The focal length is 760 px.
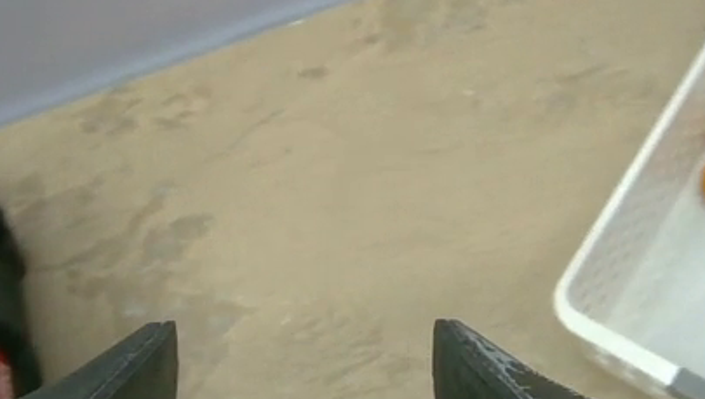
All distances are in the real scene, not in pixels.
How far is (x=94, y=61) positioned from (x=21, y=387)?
0.326 metres

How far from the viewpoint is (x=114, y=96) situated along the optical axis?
0.689m

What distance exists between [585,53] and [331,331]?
0.274 m

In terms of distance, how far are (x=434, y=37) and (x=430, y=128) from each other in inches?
3.59

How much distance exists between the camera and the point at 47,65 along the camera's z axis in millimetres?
692

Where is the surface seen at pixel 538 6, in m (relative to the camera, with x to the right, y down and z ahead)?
(0.147, -0.154, 0.596)

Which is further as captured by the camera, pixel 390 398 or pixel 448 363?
pixel 390 398

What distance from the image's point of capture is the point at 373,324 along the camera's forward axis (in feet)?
1.630

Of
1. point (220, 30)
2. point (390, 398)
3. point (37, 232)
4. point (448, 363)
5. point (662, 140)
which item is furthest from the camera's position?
point (220, 30)

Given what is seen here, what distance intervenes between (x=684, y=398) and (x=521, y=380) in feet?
0.916

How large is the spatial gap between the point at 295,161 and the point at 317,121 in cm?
3.9

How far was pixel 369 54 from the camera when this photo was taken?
2.043 ft

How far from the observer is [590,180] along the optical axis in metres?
0.506

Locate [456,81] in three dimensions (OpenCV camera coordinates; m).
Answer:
(0.080, -0.092, 0.580)

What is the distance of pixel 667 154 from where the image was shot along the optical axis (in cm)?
43.5

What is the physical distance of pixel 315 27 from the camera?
658 mm

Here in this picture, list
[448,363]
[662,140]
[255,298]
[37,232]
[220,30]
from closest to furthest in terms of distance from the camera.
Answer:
[448,363] < [662,140] < [255,298] < [37,232] < [220,30]

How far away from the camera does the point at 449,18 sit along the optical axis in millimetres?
617

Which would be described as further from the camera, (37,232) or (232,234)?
(37,232)

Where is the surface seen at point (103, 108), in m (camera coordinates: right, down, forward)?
(-0.231, -0.084, 0.685)

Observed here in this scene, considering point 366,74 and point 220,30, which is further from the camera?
point 220,30

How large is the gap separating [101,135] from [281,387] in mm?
305

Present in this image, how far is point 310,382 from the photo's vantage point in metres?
0.489
